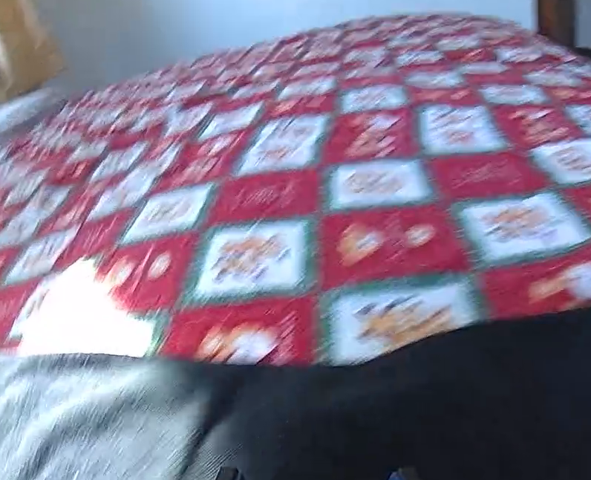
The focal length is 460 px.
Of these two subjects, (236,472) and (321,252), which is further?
(321,252)

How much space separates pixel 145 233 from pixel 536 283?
1.048 ft

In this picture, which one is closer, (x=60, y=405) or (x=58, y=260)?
(x=60, y=405)

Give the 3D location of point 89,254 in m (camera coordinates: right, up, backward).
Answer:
(-0.195, -0.005, -0.406)

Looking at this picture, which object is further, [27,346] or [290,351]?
[27,346]

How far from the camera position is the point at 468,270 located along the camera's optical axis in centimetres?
25.8

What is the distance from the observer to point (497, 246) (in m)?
0.27

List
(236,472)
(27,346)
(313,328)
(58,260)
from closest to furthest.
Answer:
(236,472) < (313,328) < (27,346) < (58,260)

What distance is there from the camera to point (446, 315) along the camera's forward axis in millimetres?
230

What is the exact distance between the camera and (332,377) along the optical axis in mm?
195

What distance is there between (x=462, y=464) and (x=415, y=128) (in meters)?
0.41

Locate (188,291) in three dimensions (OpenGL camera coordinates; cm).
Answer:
(-7.4, -3.4, -30.8)

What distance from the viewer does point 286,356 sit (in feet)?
0.78

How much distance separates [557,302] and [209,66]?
1168mm

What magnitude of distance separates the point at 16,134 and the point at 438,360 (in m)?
1.53

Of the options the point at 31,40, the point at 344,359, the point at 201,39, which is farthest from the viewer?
the point at 201,39

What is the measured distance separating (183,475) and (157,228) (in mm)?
262

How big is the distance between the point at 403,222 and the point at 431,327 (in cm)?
11.7

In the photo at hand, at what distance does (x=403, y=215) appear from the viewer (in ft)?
1.10

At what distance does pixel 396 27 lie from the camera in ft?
3.79

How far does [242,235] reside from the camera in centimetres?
35.5

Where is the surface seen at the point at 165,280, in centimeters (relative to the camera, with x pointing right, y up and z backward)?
(-9.5, -2.7, -32.6)

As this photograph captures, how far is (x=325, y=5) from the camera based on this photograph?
2170 mm
